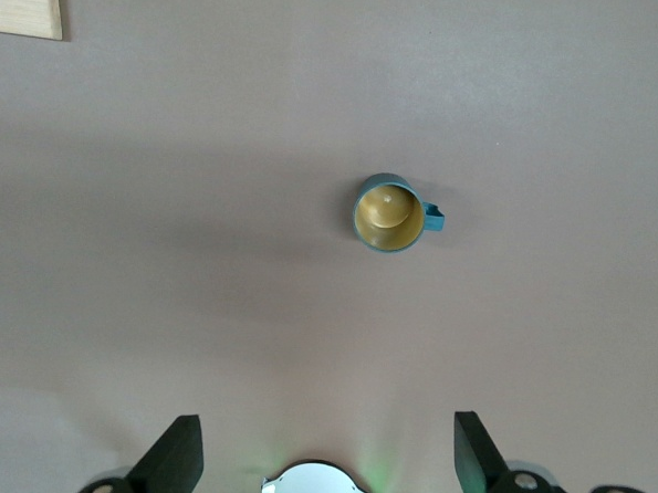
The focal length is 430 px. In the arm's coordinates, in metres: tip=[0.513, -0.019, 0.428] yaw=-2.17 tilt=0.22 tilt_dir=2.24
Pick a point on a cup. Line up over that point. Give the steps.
Cup: at (392, 218)
Spot straight below the gripper: (366, 206)
Error right in the image ~ 0.034 m
Error up in the image ~ -0.016 m
Image right, in the arm's axes = (cos(yaw), sin(yaw)) = (cos(-2.17), sin(-2.17)) = (-0.564, -0.826)
Image up, in the arm's axes = (-sin(yaw), cos(yaw)) = (0.826, -0.564)
Move = error right * image right + error up * image up = 0.034 * (-0.564, -0.826) + (-0.016) * (0.826, -0.564) = (-0.032, -0.019) m
Target = tip + move = (0.513, -0.019) + (-0.032, -0.019) = (0.481, -0.038) m
Length of the move = sqrt((-0.032)**2 + (-0.019)**2) = 0.037 m
Lined up to begin with (within 0.02 m)? 0.037 >= 0.02, so no
